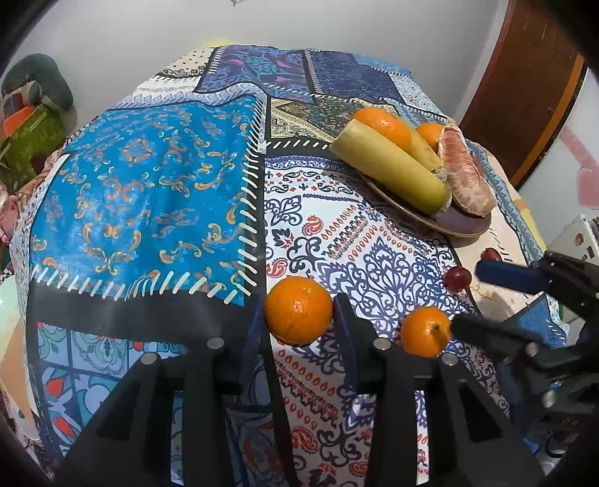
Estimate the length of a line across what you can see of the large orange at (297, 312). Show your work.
Physical span ~ 3.7 cm
Edges: (296, 346), (300, 276)
Span in pixels = sqrt((300 - 296)**2 + (346 - 276)**2) = 70 px
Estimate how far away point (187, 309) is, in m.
0.11
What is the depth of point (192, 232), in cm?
14.6
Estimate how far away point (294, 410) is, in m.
0.09
